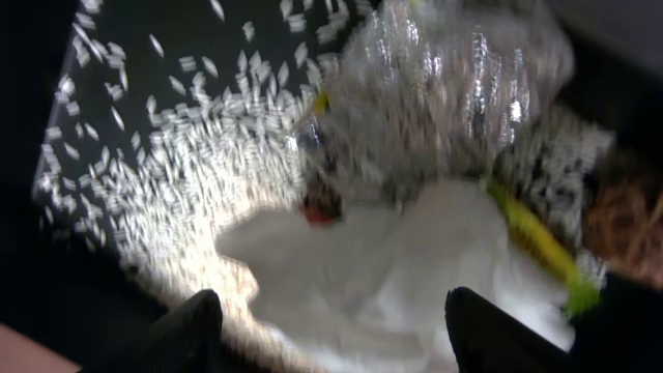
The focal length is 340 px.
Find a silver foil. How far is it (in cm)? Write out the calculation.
Pixel: (452, 74)
Edge pixels: (362, 30), (499, 150)
Apparent size = sqrt((499 - 362)^2 + (150 - 30)^2) = 182 px
Physical size ≈ 7.0 cm
Distance from the camera = focal length * physical size / apparent size = 340 * 7.0 / 182 = 13.1 cm
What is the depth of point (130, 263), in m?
0.167
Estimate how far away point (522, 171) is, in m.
0.131
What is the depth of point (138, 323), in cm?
16.2
